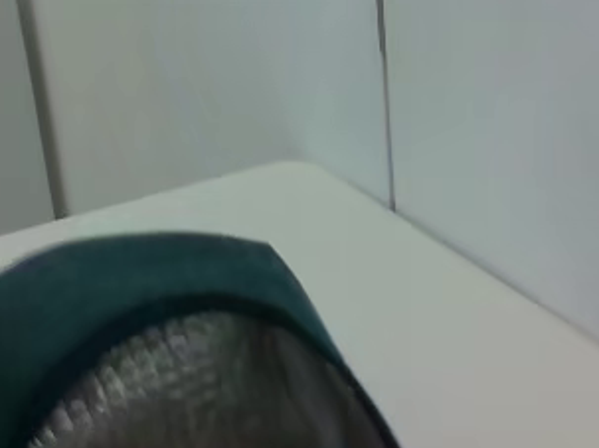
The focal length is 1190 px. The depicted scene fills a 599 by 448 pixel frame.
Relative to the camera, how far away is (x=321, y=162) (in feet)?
2.648

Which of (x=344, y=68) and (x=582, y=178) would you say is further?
(x=344, y=68)

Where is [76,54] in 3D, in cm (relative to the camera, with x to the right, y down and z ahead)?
(-22.9, -17.4, 120.7)

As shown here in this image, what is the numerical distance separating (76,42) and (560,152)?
722mm

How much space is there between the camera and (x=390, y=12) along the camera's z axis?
0.669 meters

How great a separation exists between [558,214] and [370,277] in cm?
13.2

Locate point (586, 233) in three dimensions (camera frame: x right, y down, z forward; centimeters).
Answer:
(13.7, 0.4, 58.7)

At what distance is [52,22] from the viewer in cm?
125.0

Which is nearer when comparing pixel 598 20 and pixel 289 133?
pixel 598 20

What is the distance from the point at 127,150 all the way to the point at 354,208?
1.468ft

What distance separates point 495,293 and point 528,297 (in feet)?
0.070

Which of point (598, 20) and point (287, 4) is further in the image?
point (287, 4)

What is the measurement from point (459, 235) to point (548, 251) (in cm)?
7.9

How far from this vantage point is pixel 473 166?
651mm

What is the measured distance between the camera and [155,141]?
1.086m

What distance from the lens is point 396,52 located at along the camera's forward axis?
2.230ft

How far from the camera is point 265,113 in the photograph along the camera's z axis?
0.858 m

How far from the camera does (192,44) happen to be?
931mm

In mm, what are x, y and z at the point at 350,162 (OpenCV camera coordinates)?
(33, -40, 772)

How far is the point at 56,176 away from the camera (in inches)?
57.33

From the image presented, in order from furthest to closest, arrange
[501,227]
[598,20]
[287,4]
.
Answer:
[287,4]
[501,227]
[598,20]

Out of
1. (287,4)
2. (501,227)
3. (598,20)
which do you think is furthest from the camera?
(287,4)

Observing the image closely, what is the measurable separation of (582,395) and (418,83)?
19.4 centimetres
